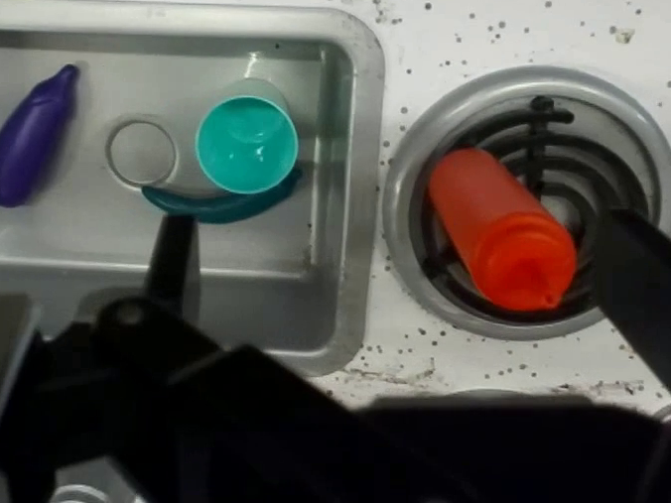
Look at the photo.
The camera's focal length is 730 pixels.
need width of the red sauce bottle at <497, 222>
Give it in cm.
approximately 3.7 centimetres
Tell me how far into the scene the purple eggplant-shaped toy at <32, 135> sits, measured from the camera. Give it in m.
approximately 0.404 metres
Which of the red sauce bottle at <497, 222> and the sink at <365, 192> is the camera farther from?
the sink
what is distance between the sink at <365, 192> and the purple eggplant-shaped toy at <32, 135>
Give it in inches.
approximately 7.4 inches
